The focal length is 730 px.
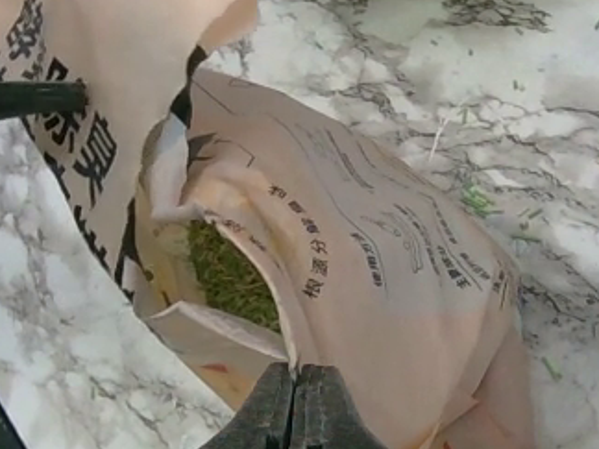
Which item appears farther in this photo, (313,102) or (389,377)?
(313,102)

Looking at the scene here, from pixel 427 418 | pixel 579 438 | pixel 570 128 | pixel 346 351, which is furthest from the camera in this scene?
pixel 570 128

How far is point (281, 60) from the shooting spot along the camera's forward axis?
47.8 cm

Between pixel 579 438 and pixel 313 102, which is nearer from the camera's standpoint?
pixel 579 438

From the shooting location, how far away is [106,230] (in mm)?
208

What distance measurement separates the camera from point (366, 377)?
0.181 m

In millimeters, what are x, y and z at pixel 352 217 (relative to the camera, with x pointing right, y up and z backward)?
(15, 2, -204)

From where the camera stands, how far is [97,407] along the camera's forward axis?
0.446 meters

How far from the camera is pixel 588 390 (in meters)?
0.286

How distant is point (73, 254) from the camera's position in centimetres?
52.3

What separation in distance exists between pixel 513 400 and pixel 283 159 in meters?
0.139

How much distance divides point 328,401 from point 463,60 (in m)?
0.310

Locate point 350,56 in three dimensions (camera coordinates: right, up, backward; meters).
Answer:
(0.031, 0.099, -0.442)

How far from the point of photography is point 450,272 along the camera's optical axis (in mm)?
225

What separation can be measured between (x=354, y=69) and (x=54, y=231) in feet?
0.851

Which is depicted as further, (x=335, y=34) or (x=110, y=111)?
(x=335, y=34)

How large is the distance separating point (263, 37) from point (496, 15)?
0.167 m

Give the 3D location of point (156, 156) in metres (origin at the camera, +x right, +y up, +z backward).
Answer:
(-0.036, 0.017, -0.190)

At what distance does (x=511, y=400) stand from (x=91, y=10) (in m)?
0.199

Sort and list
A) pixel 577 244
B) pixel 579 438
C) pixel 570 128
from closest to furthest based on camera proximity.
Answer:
pixel 579 438 < pixel 577 244 < pixel 570 128

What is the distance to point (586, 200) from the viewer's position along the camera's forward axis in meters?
0.320

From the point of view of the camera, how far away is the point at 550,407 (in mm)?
291
